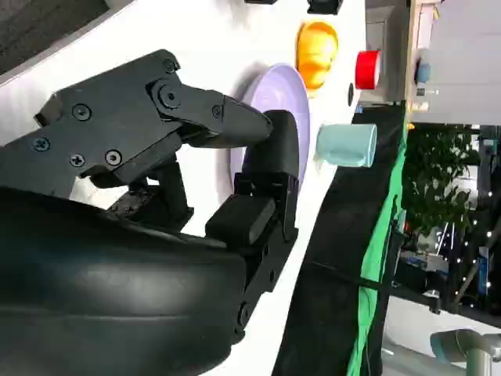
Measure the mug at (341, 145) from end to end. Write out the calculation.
True size ≈ 11.1 cm
Endpoints: (316, 145), (376, 145)
Size in the image = 376 - 316 = 60 px
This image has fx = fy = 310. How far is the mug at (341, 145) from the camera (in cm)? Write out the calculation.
Depth = focal length * true size / size in the image = 310 * 11.1 / 60 = 57.4 cm
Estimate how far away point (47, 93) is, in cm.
15.3
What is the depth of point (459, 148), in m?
3.63
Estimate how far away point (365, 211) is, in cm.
95.0
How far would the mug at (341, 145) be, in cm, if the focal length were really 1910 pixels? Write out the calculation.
Depth = focal length * true size / size in the image = 1910 * 11.1 / 60 = 353.4 cm
